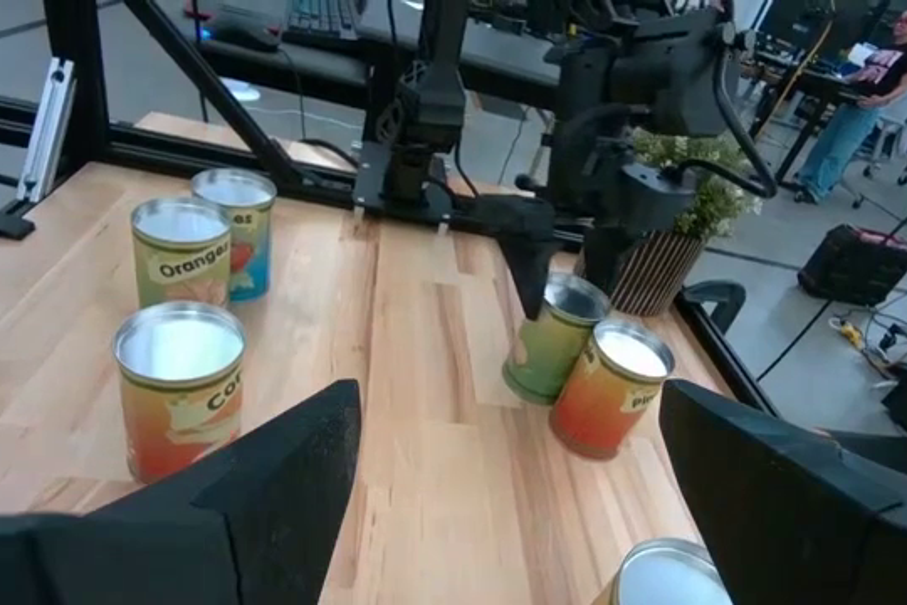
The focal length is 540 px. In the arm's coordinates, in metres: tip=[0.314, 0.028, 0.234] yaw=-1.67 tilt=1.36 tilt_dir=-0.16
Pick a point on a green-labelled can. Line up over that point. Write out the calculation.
Green-labelled can: at (546, 347)
Going straight down, the gripper lands: below the image
Offset right in the image ≈ 0.104 m
Offset up in the image ≈ 0.280 m
Image right, in the arm's axes = (cos(yaw), sin(yaw)) = (cos(-1.67), sin(-1.67)) = (-0.099, -0.995)
Image up, in the arm's axes = (-sin(yaw), cos(yaw)) = (0.995, -0.099)
Move = offset right × image right + offset up × image up = 0.104 × (-0.099, -0.995) + 0.280 × (0.995, -0.099) = (0.268, -0.131) m
New position = tip + move = (0.314, 0.028) + (0.268, -0.131) = (0.582, -0.103) m
Distance to move = √(0.268² + (-0.131)²) = 0.298 m
Lined up before moving (within 0.02 m)? 0.298 ≥ 0.02, so no
